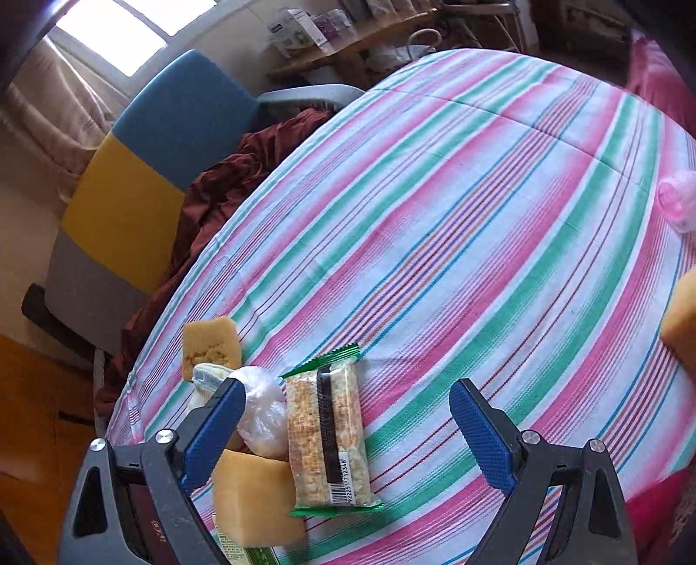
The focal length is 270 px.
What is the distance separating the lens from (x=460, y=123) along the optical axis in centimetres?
21.5

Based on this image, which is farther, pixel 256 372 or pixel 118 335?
pixel 118 335

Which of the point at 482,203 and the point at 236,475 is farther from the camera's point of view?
the point at 482,203

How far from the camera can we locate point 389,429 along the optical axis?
151 mm

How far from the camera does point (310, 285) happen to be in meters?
0.227

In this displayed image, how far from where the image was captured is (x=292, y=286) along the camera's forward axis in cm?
23.7

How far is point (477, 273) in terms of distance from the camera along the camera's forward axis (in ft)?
0.526

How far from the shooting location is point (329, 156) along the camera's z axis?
29.0 cm

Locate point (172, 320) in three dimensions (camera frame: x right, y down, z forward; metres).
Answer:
(-0.253, 0.025, 0.332)

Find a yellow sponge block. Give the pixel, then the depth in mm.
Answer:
(252, 496), 128 mm

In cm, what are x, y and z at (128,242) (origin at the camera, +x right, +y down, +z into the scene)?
(-71.5, -20.1, 64.5)

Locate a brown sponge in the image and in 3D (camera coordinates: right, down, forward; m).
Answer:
(211, 343), at (-0.124, 0.037, 0.223)

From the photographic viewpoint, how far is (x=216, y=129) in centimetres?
62.0

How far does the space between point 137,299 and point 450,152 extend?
40.30 inches

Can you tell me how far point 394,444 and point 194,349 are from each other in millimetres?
199

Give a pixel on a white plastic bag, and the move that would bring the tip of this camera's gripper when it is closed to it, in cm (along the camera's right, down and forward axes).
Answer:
[263,413], offset (-5.5, 3.6, 3.1)

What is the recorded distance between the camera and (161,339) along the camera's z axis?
13.19 inches

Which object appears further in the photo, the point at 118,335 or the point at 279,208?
the point at 118,335

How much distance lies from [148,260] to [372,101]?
832 millimetres

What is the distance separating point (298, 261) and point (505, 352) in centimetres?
18.9

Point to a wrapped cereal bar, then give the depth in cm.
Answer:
(329, 435), 14.4 cm
